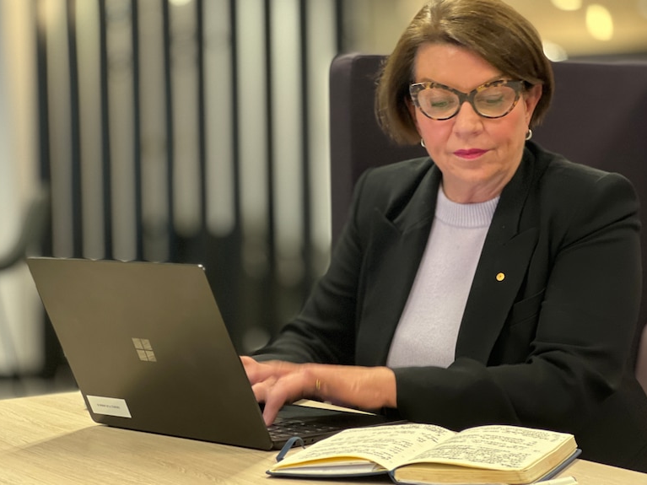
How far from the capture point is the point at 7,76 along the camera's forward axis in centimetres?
405

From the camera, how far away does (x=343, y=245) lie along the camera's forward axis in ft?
6.30

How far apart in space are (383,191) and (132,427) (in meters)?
0.78

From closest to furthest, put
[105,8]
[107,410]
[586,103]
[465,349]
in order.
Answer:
1. [107,410]
2. [465,349]
3. [586,103]
4. [105,8]

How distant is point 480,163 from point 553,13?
3.72 m

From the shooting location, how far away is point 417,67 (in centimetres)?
175

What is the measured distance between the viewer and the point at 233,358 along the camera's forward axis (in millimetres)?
1122

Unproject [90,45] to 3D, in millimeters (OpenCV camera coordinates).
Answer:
(-905, -764, 4098)

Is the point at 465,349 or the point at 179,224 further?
the point at 179,224

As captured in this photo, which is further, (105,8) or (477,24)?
(105,8)

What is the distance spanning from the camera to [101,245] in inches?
165

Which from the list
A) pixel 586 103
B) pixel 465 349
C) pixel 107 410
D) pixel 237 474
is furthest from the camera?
pixel 586 103

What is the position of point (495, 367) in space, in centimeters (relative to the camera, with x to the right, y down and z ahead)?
(24, 17, 144)

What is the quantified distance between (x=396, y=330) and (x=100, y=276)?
2.21 ft

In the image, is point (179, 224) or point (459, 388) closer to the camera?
point (459, 388)

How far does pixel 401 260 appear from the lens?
5.87ft

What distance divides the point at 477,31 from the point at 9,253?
2.64 m

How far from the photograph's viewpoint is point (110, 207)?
13.8ft

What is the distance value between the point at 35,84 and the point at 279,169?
1.06 metres

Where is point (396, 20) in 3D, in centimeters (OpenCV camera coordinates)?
(34, -105, 499)

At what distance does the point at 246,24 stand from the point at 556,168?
2876 mm

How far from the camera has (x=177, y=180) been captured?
4.26 meters

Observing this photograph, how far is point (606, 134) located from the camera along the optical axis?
7.13 feet
